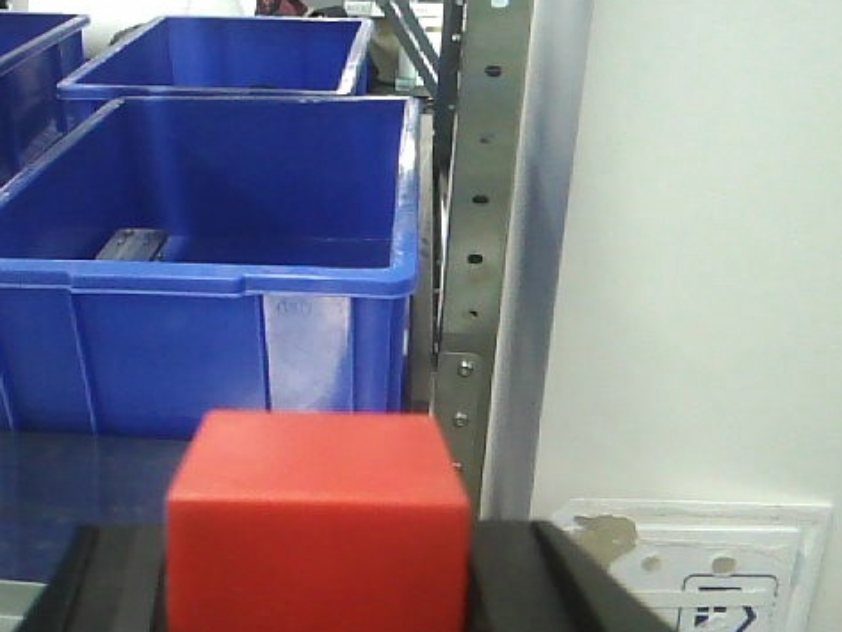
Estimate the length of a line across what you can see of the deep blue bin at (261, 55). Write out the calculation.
True size ≈ 41.1 cm
Edges: (68, 77), (367, 43)
Apparent size = √((367 - 68)² + (77 - 43)²) = 301 px
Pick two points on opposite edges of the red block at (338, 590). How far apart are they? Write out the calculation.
True size ≈ 3.1 cm
Edges: (168, 587), (465, 593)
Apparent size = √((465 - 168)² + (593 - 587)²) = 297 px
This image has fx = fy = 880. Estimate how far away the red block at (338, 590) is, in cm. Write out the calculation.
Distance from the camera = focal length × true size / apparent size = 880 × 3.1 / 297 = 9.2 cm
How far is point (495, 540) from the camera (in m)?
0.099
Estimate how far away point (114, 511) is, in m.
0.570
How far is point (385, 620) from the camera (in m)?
0.094
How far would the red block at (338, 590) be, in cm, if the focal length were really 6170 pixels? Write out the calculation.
Distance from the camera = focal length × true size / apparent size = 6170 × 3.1 / 297 = 64.4 cm
